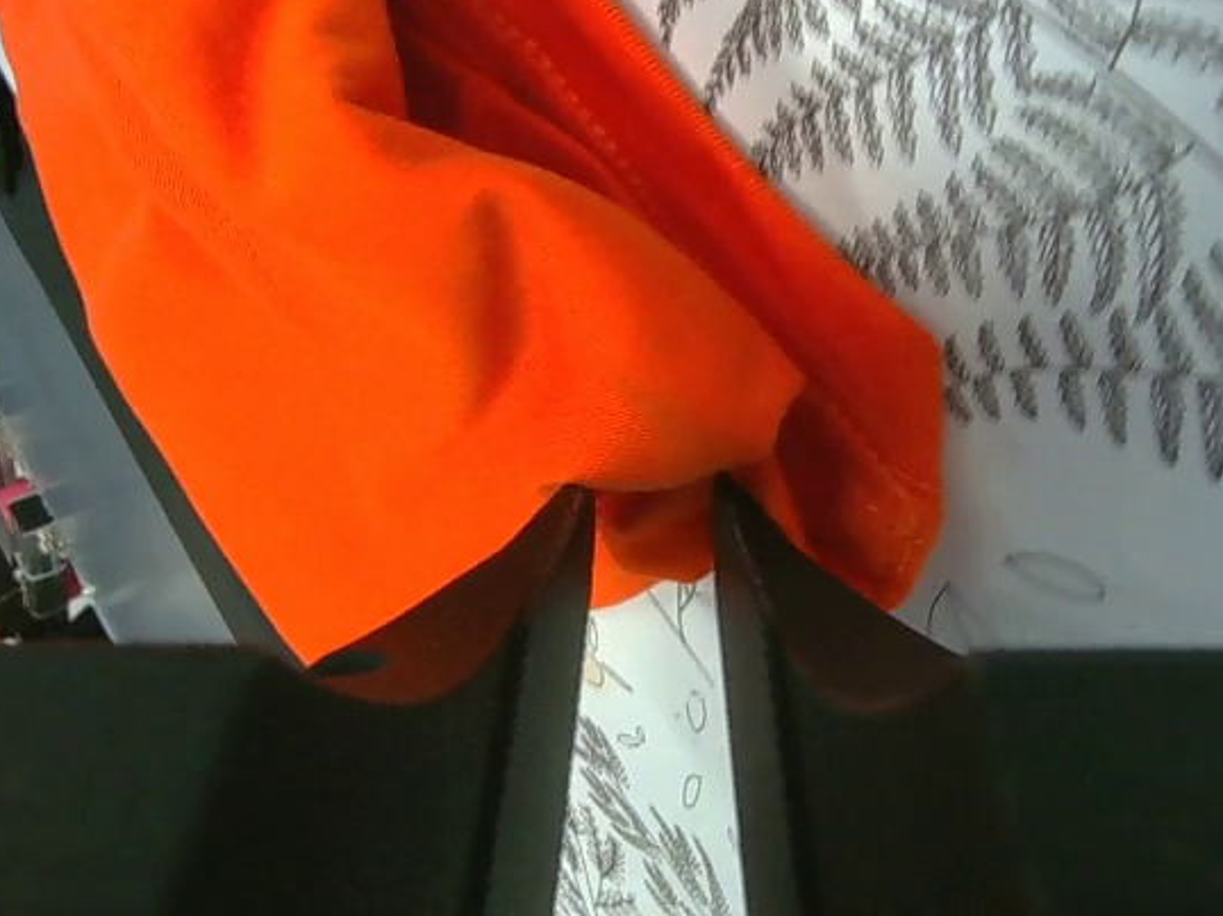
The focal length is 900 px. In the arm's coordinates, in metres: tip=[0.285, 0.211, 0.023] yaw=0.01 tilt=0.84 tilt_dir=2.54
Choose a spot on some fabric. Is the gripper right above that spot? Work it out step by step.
Fabric: pixel (383, 189)
Where the gripper would land: (651, 495)
Offset right in the picture ~ -0.032 m
Offset up in the picture ~ 0.050 m
Picture right, in the arm's axes = (cos(yaw), sin(yaw)) = (cos(0.01), sin(0.01)) = (1.000, 0.010)
Picture up, in the arm's axes = (-sin(yaw), cos(yaw)) = (-0.010, 1.000)
Move = offset right * picture right + offset up * picture up = -0.032 * (1.000, 0.010) + 0.050 * (-0.010, 1.000) = (-0.033, 0.050) m
Target = tip + move = (0.285, 0.211) + (-0.033, 0.050) = (0.252, 0.261) m
Distance to move = sqrt((-0.033)**2 + 0.050**2) = 0.060 m
Lined up (within 0.02 m)? 0.060 >= 0.02, so no
